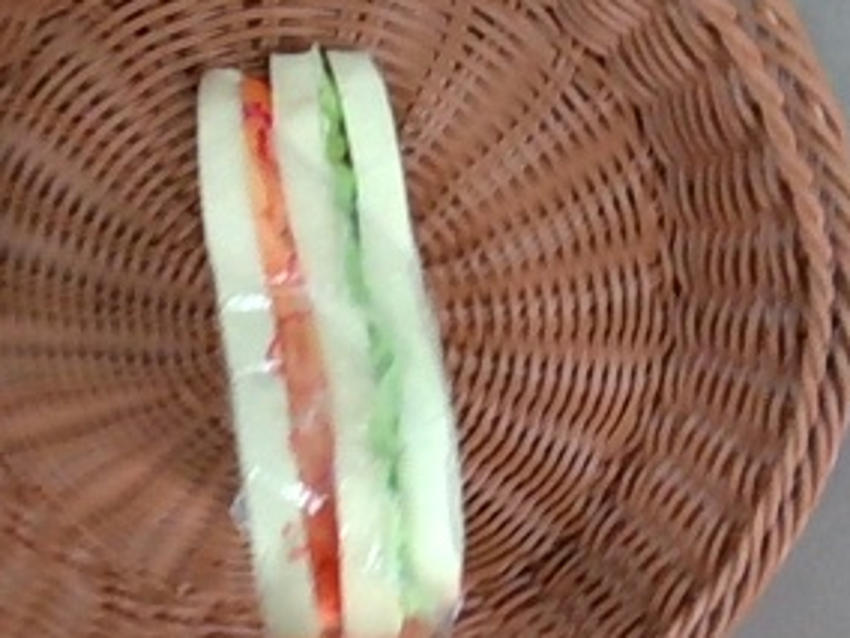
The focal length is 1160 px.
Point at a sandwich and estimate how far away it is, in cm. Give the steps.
Position in the image: (330, 330)
Edges: (227, 368), (438, 341)
Apparent span = √((438 − 227)² + (368 − 341)²) = 213 px
Actual span ≈ 5.0 cm
Distance = focal length × actual span / apparent span = 1160 × 5.0 / 213 = 27.2 cm
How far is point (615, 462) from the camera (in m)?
0.361
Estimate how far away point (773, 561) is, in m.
0.322
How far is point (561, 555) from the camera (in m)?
0.374
